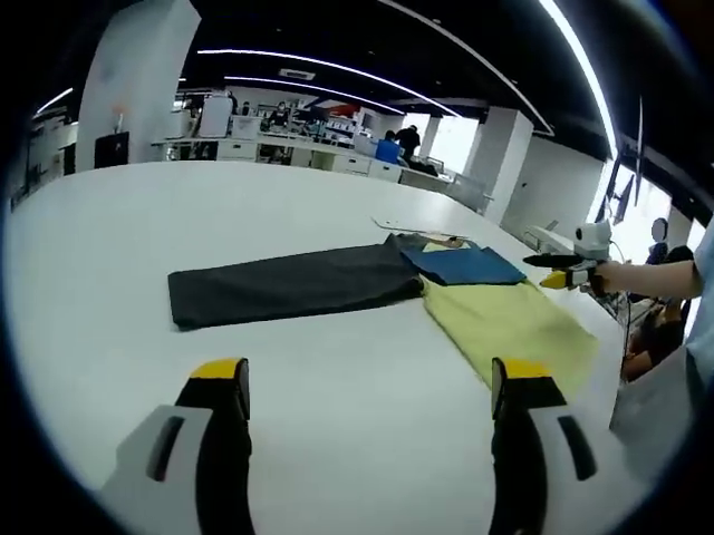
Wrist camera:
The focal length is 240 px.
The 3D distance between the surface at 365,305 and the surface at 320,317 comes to 6cm.
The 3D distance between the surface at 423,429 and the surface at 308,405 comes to 9cm.
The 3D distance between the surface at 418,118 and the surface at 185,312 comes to 703cm.
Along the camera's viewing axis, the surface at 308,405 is 14cm out.
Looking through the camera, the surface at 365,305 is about 26cm away.
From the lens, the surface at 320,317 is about 23cm away.
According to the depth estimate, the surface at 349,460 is 11cm from the camera.
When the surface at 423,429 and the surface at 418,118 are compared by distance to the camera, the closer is the surface at 423,429.
